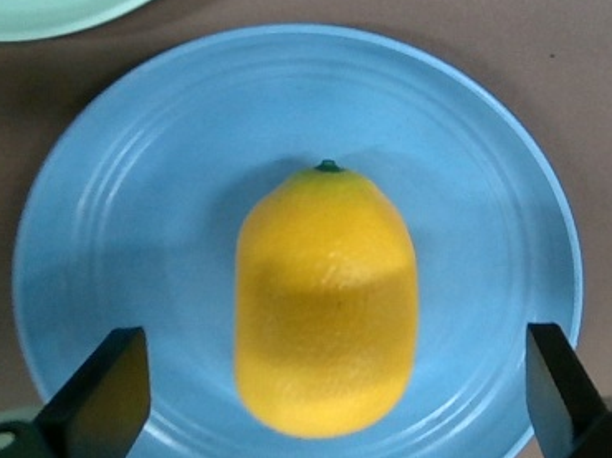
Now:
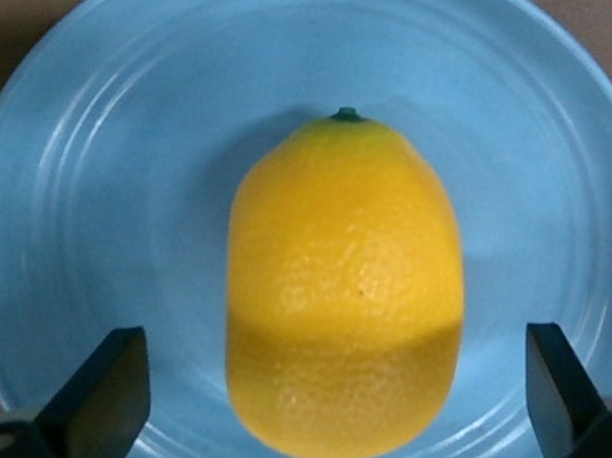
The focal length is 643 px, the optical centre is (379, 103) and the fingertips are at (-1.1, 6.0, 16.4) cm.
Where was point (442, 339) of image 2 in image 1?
[402, 338]
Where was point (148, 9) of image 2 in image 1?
[168, 81]
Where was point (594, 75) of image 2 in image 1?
[523, 138]
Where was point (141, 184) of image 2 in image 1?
[161, 217]
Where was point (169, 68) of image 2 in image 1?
[184, 126]
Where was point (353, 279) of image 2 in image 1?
[333, 293]
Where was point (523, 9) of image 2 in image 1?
[466, 85]
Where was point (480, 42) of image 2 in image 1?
[434, 105]
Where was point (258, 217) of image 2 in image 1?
[260, 247]
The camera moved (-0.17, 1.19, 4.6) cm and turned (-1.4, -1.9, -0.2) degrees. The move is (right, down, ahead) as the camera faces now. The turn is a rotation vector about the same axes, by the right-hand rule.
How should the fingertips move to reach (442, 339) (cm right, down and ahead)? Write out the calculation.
Match in image 1: (402, 338)
Lens distortion: small
Corrected for the turn = (402, 338) rotated by (1.4, 1.9, 0.2) degrees = (422, 321)
Parallax in x = 422 − 442 = -20 px
Pixels from centre = 422 − 379 = 43 px
Depth = (focal length × move right − pixels from centre × move ahead) ÷ parallax = (643 × (-0.17) − 43 × 4.6) ÷ (-20) = (-109.31 − 197.8) ÷ (-20) = -307.11 ÷ (-20) = 15.4 cm
Right of the camera = (x − centre x) × depth ÷ focal length = (442 − 379) × 15.4 ÷ 643 = 1.5 cm
Down from the camera = (y − centre y) × depth ÷ focal length = (339 − 103) × 15.4 ÷ 643 = 5.7 cm
Offset = (right, down, depth) − fingertips = (1.5, 5.7, 15.4) − (-1.1, 6.0, 16.4) = (2.6, -0.3, -1.0) cm
Would the fingertips close on that exact spot? maybe
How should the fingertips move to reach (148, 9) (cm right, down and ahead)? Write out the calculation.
Match in image 1: (168, 81)
Lens distortion: small
Corrected for the turn = (168, 81) rotated by (1.4, 1.9, 0.2) degrees = (191, 65)
Parallax in y = 65 − 9 = 56 px
Pixels from centre = 65 − 103 = -38 px
Depth = (focal length × move down − pixels from centre × move ahead) ÷ parallax = (643 × 1.19 − (-38) × 4.6) ÷ 56 = (765.17 − (-174.8)) ÷ 56 = 939.97 ÷ 56 = 16.8 cm
Right of the camera = (x − centre x) × depth ÷ focal length = (148 − 379) × 16.8 ÷ 643 = -6.0 cm
Down from the camera = (y − centre y) × depth ÷ focal length = (9 − 103) × 16.8 ÷ 643 = -2.5 cm
Offset = (right, down, depth) − fingertips = (-6.0, -2.5, 16.8) − (-1.1, 6.0, 16.4) = (-4.9, -8.5, 0.4) cm
Would the fingertips close on that exact spot? no
